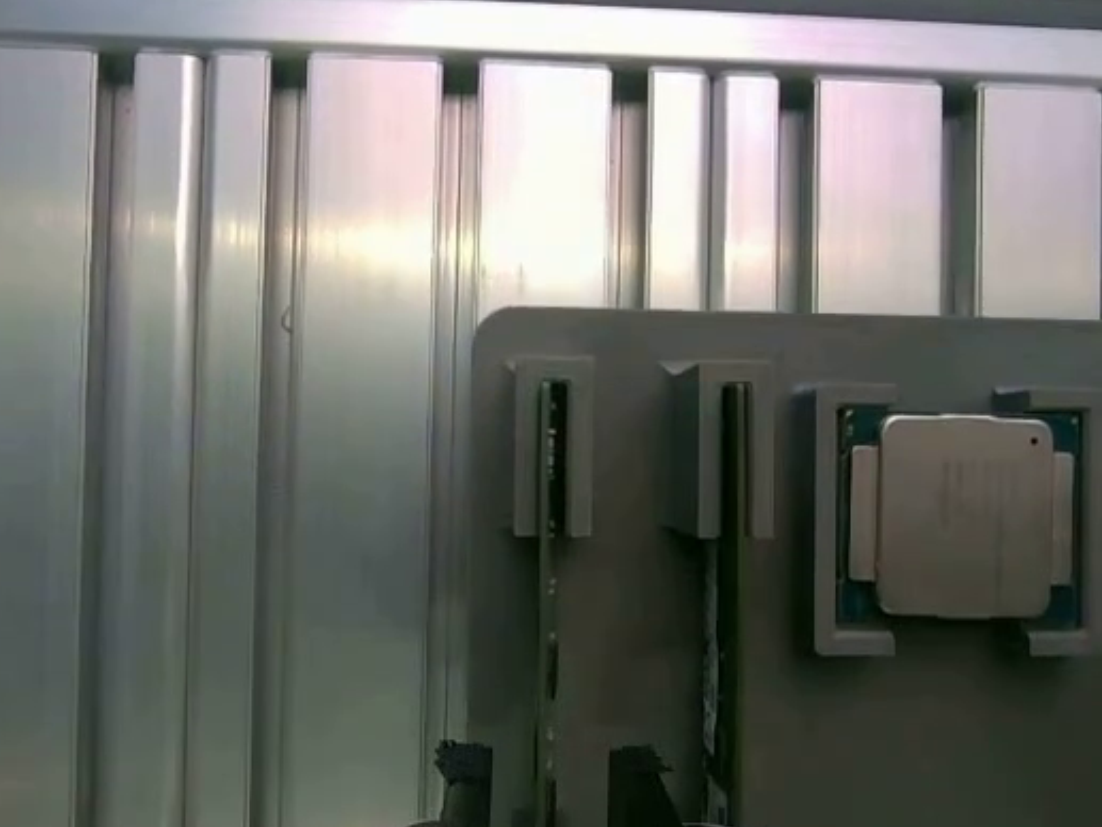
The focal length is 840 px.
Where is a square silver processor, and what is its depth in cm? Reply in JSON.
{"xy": [964, 497], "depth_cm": 17.6}
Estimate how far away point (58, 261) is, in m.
0.191
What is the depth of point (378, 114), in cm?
19.5
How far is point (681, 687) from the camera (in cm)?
18.6
